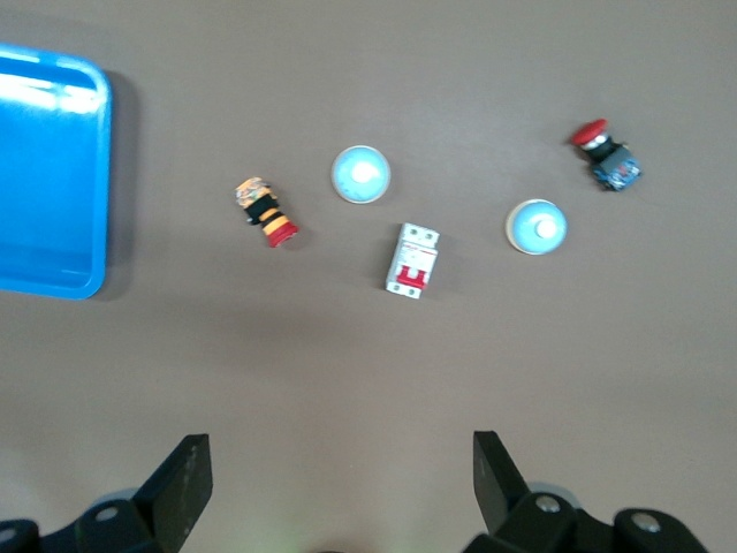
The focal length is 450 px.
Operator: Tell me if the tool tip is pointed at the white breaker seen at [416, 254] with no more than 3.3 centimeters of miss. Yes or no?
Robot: no
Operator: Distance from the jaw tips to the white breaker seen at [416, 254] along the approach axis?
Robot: approximately 31.0 centimeters
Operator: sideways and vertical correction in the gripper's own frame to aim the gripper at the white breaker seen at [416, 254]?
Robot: right: 6.1 centimeters, up: 4.9 centimeters
